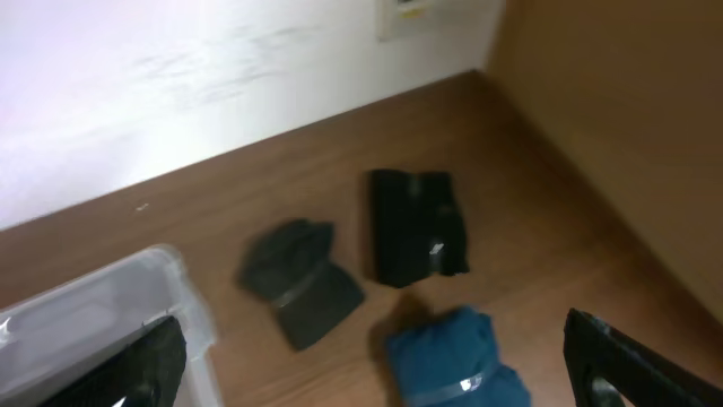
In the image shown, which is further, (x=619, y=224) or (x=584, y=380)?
(x=619, y=224)

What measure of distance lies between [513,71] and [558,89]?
0.107 metres

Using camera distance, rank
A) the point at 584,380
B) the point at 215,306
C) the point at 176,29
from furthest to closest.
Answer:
the point at 215,306 → the point at 176,29 → the point at 584,380

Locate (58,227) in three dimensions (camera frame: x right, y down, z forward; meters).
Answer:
(-0.475, 0.040, 0.574)

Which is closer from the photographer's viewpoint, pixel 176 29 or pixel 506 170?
pixel 176 29

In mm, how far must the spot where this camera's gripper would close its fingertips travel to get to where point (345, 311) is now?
406

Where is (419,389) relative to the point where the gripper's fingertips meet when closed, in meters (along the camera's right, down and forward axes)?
(0.065, 0.164, 0.292)

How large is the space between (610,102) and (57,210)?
0.874m

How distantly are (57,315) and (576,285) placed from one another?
2.362ft

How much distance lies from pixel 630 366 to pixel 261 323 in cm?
47.9

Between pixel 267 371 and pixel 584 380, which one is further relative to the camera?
pixel 267 371

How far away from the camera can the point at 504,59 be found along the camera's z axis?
69.3 centimetres

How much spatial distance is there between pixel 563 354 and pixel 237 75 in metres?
0.556

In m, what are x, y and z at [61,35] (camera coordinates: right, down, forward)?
(-0.334, -0.188, 0.409)

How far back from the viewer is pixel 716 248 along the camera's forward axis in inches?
18.33

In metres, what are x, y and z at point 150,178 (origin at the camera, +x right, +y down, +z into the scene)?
(-0.354, -0.041, 0.622)

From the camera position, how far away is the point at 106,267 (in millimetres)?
535

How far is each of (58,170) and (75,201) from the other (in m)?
0.075

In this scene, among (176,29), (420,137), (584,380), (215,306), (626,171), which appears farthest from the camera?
(420,137)

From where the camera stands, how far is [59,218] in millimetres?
583

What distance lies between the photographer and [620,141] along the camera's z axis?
0.534 meters

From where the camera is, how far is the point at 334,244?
0.550m

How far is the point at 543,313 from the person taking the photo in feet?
1.606

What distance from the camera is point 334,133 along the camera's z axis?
0.667 meters

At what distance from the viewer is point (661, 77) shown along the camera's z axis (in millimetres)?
456

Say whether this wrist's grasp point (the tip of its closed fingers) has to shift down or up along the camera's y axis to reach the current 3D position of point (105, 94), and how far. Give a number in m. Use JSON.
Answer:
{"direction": "up", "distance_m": 0.177}

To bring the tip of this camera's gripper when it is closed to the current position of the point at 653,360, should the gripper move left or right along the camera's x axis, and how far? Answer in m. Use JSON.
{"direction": "right", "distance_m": 0.053}
